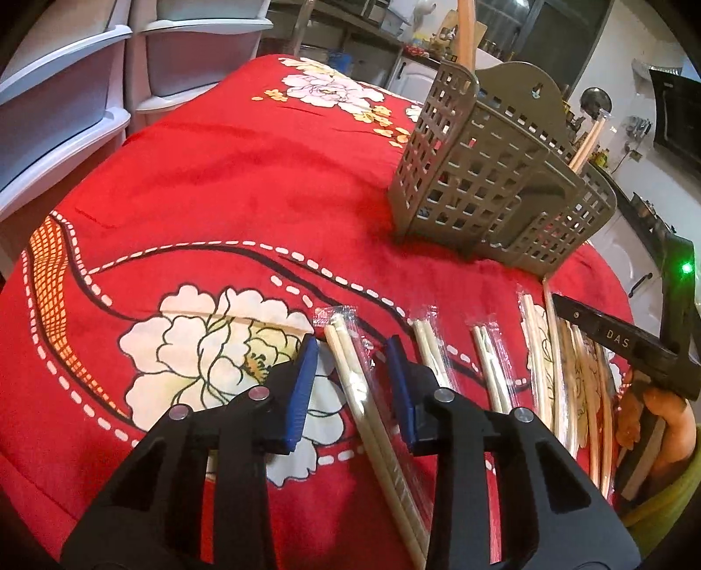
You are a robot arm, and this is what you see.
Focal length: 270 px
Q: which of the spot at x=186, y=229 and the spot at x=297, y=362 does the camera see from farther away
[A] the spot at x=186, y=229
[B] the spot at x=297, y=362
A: A
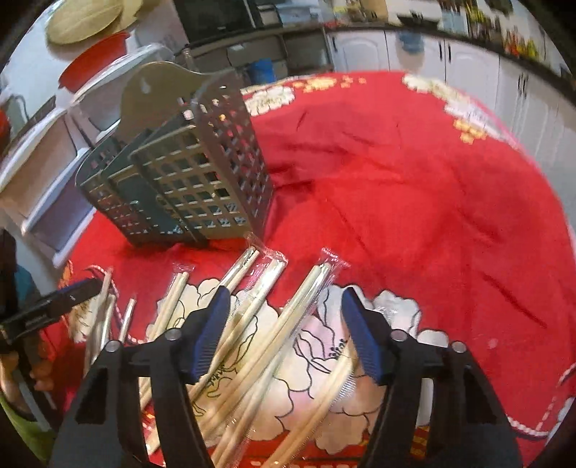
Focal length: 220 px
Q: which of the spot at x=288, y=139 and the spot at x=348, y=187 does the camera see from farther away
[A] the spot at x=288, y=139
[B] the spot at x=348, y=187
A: A
